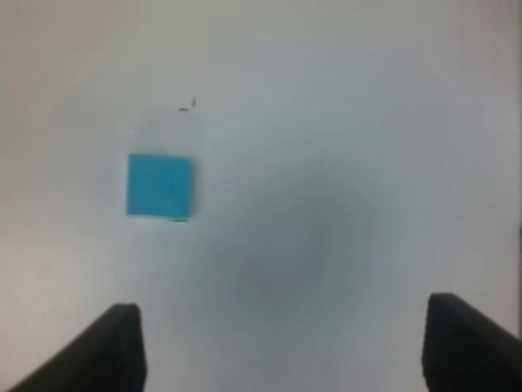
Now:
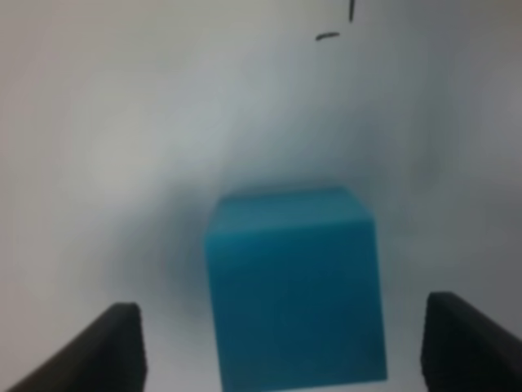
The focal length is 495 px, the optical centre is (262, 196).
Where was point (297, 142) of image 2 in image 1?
[164, 153]
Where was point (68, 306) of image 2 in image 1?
[43, 208]
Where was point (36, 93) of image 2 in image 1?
[54, 112]
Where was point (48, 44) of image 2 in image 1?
[65, 95]
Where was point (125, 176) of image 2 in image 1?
[86, 154]
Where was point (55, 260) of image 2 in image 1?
[43, 185]
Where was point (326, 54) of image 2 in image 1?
[181, 121]
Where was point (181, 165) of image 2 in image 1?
[112, 153]
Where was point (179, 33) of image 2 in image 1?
[122, 102]
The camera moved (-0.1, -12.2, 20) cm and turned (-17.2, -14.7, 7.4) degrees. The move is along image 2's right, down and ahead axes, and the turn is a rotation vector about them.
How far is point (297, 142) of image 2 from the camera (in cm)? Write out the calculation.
Same point in image 1: (164, 153)
Lens distortion: small
With the camera's turn undone = (164, 153) rotated by (17.2, 14.7, -7.4) degrees = (276, 2)
Disparity in y = 2 - 142 = -140 px
Pixels from centre = 2 - 196 = -194 px
Depth = (focal length * move down - pixels from centre * move ahead) / disparity = (495 * (-12.2) - (-194) * 20) / (-140) = (-6039 - (-3880)) / (-140) = -2159 / (-140) = 15.4 cm
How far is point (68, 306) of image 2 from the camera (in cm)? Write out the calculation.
Same point in image 1: (43, 208)
Lens distortion: small
With the camera's turn undone = (43, 208) rotated by (17.2, 14.7, -7.4) degrees = (172, 80)
Disparity in y = 80 - 306 = -226 px
Pixels from centre = 80 - 196 = -116 px
Depth = (focal length * move down - pixels from centre * move ahead) / disparity = (495 * (-12.2) - (-116) * 20) / (-226) = (-6039 - (-2320)) / (-226) = -3719 / (-226) = 16.5 cm
